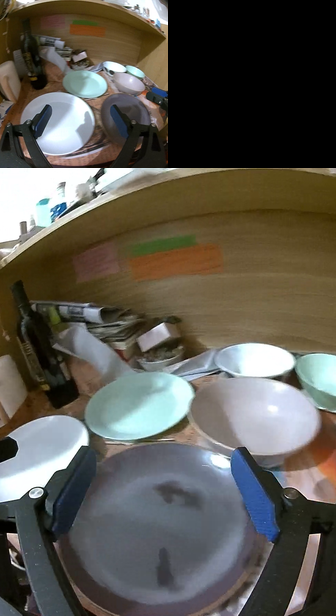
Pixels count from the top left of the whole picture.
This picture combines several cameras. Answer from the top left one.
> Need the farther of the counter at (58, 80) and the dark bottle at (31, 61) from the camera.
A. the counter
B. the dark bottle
A
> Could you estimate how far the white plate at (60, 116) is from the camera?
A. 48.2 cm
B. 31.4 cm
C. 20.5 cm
C
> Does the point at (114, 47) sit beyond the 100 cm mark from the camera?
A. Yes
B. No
B
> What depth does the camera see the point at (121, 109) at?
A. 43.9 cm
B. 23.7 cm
B
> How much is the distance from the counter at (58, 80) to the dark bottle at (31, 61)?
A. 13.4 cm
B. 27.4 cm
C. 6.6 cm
A
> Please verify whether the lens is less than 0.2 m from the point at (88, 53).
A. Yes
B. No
B
